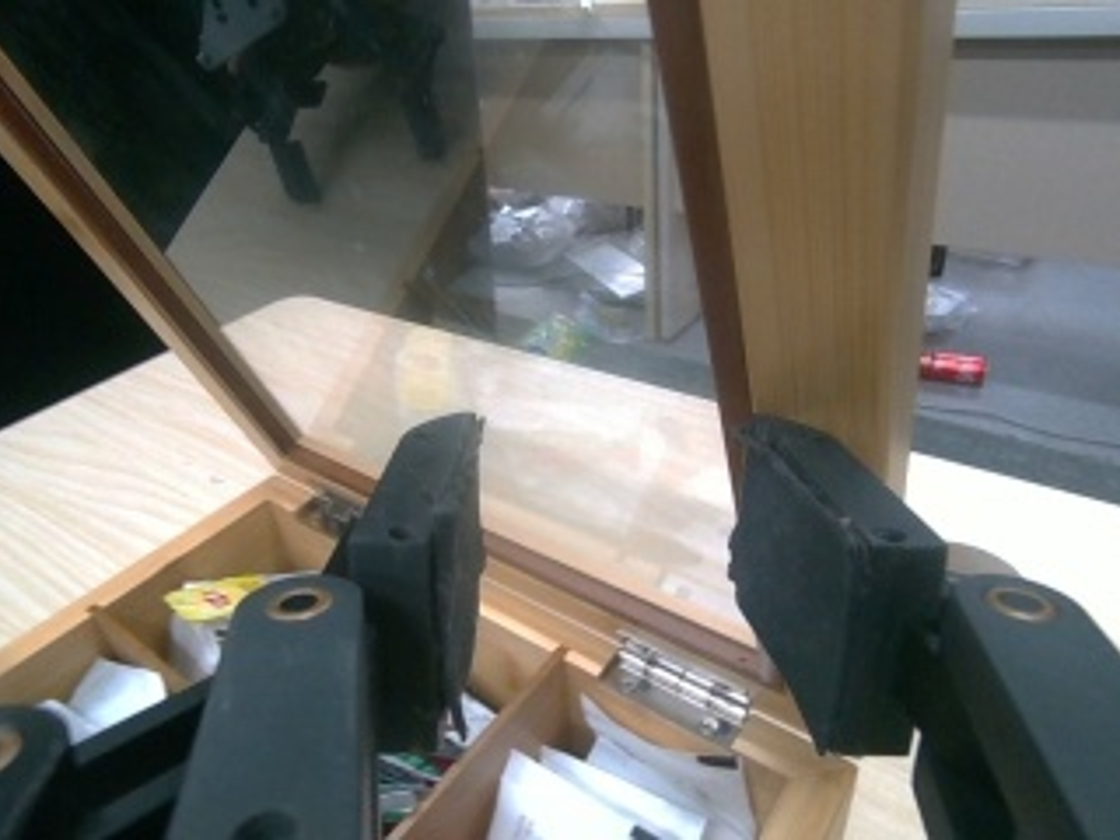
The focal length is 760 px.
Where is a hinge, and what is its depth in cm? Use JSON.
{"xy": [684, 687], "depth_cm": 20.1}
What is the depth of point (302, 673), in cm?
5.7
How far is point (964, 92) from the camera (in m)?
1.22
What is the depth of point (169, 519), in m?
0.40
